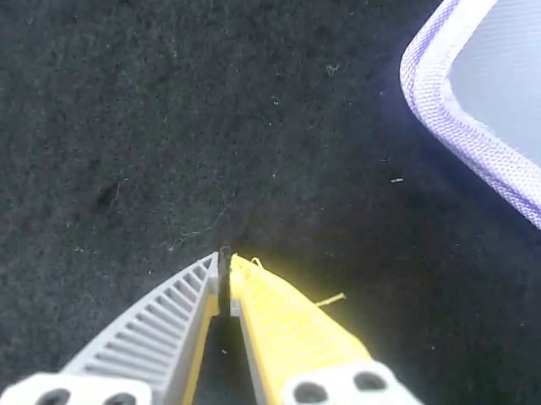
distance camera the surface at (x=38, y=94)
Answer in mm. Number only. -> 141
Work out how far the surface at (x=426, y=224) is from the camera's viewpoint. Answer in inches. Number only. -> 5.6
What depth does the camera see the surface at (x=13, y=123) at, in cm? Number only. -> 14.0
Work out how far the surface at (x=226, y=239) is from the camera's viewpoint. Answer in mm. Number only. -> 140
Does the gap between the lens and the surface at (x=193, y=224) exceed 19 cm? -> No.
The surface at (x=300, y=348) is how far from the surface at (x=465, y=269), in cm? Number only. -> 8.7
